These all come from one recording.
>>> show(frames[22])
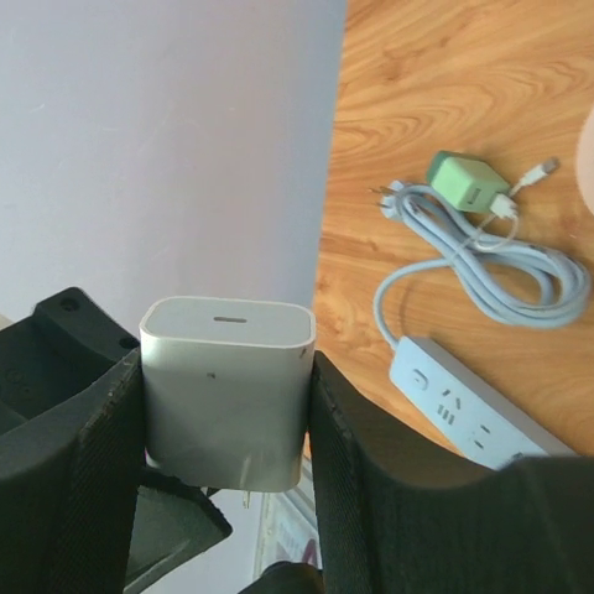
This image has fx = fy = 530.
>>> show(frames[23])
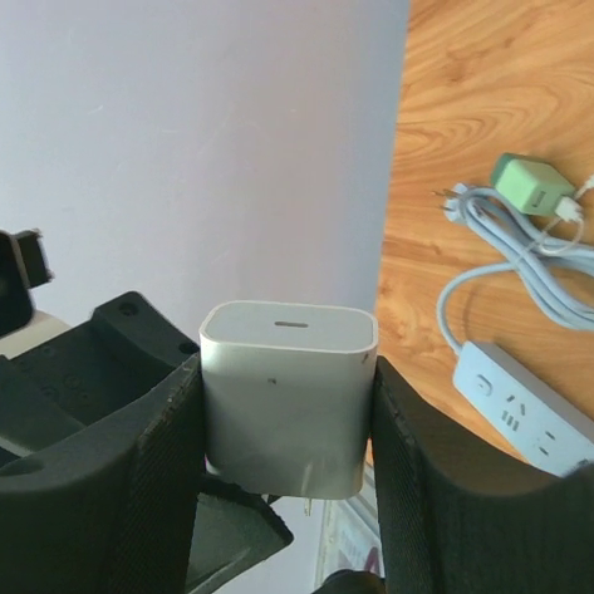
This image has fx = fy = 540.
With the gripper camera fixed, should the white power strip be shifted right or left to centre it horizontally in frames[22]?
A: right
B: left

B

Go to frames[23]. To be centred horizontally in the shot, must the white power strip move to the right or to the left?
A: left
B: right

A

